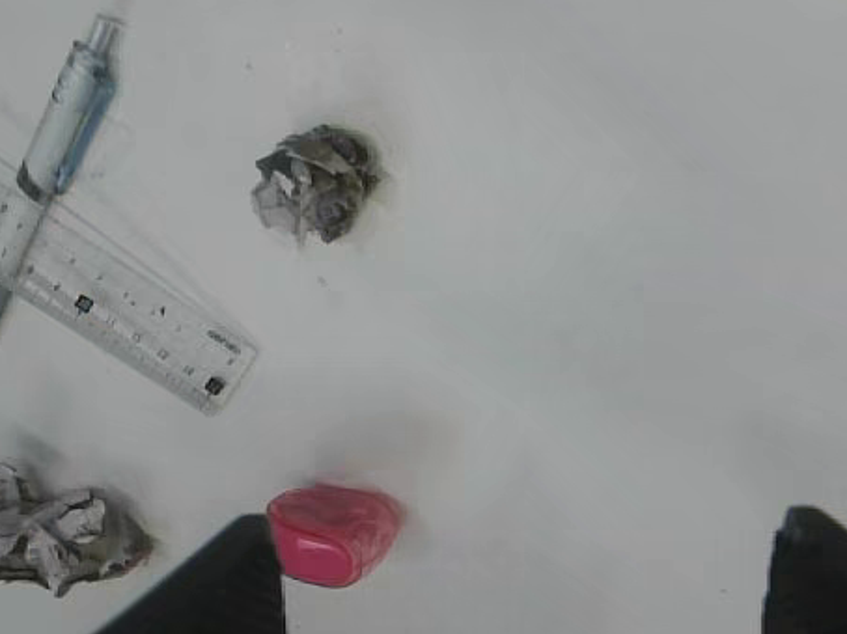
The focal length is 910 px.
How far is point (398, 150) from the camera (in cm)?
29.2
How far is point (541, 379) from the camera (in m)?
0.300
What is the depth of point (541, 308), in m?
0.295
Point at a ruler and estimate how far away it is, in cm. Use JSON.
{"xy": [111, 301], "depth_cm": 30.8}
